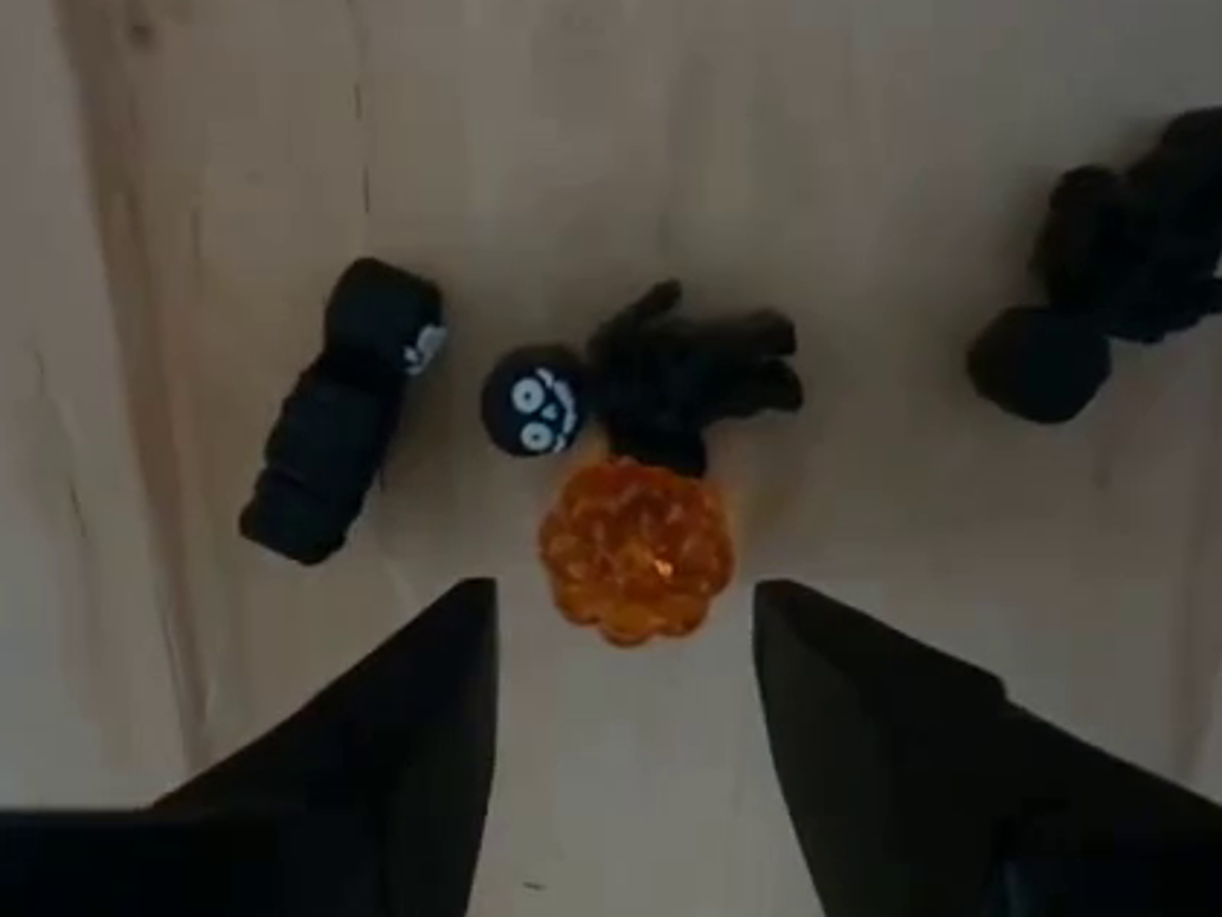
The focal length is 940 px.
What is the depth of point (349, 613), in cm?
12.5
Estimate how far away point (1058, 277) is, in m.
0.10
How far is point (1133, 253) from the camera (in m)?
0.10
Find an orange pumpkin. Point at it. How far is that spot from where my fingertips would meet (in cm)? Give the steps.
Where the fingertips would meet: at (651, 629), depth ≈ 11.0 cm
Orange pumpkin: at (640, 547), depth ≈ 10.3 cm
Forward = object depth − fingertip depth = 10.3 − 11.0 = -0.7 cm
Right of the fingertips ≈ -0.2 cm
Down from the fingertips ≈ -1.0 cm
Total distance = √(forward² + right² + down²) = √((-0.7)² + (-0.2)² + (-1.0)²) = 1.2 cm
